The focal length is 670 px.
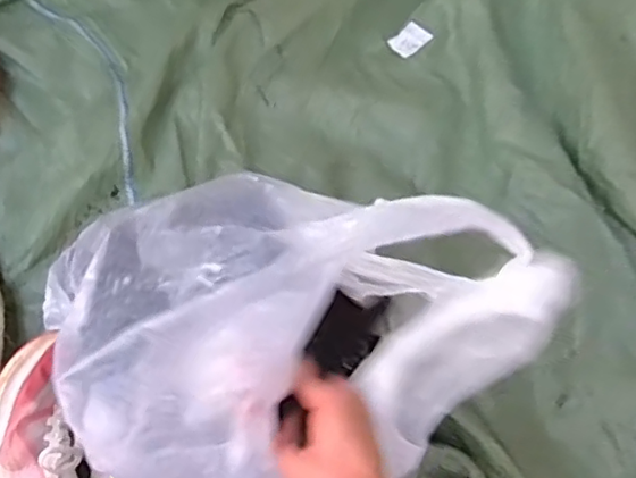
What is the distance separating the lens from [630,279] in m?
0.779

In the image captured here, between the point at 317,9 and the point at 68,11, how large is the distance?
0.344 meters

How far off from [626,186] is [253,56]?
0.454m

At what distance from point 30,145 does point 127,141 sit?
0.128 m

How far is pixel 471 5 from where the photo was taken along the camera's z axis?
976 mm

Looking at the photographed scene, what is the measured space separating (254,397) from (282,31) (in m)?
0.624

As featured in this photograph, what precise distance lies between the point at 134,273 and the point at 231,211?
4.61 inches

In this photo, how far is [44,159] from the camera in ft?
2.639

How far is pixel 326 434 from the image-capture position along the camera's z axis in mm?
460

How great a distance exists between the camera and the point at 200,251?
0.667m

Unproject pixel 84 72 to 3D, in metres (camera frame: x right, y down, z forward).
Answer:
(-0.312, -0.220, 0.884)

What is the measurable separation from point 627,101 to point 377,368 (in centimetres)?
53.6

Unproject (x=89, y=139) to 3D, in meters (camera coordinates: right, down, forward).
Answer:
(-0.287, -0.126, 0.821)

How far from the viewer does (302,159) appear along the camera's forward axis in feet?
2.986

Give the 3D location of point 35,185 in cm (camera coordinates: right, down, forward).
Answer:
(-34.5, -6.9, 78.2)

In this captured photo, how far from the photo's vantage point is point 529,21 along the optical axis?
0.968 meters

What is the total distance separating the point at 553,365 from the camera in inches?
30.40

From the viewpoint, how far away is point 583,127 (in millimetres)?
907
